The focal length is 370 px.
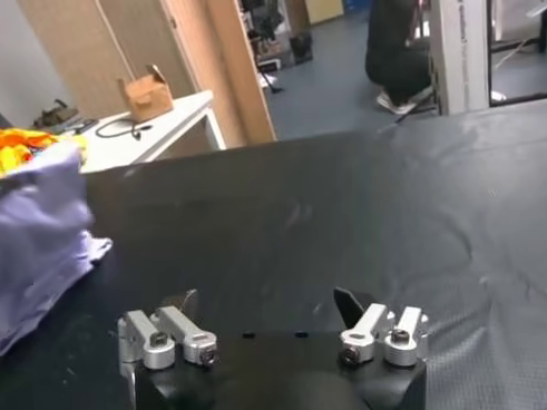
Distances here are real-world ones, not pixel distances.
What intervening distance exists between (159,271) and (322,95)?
11.217 feet

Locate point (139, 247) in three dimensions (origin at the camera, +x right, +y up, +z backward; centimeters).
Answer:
(-19.9, -6.4, -53.1)

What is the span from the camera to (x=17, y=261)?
1.242 ft

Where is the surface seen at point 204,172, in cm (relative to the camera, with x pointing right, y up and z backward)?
(-13.2, 6.2, -69.1)

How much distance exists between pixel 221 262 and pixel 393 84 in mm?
2486

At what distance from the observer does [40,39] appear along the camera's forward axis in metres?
2.210

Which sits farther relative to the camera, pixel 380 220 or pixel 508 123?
pixel 508 123

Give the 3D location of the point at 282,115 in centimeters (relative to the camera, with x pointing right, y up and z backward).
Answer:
(7.7, 84.2, -348.9)

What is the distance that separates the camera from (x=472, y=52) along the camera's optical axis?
114.9 centimetres

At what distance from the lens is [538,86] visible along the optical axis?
232.2 centimetres

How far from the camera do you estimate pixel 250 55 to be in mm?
2136

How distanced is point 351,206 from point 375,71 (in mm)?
2454

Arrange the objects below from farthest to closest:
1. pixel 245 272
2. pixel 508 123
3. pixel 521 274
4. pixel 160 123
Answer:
pixel 160 123 → pixel 508 123 → pixel 245 272 → pixel 521 274

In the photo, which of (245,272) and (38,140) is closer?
(245,272)

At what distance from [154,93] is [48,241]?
945 millimetres

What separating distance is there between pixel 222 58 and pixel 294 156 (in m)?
2.054

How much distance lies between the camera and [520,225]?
35.4 centimetres

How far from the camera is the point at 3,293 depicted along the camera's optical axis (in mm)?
374

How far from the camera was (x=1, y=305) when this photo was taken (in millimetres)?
377

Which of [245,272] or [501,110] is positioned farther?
[501,110]

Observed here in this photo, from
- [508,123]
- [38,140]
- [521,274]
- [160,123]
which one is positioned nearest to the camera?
[521,274]

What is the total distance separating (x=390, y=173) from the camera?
493 millimetres

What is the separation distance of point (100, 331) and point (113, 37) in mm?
2279
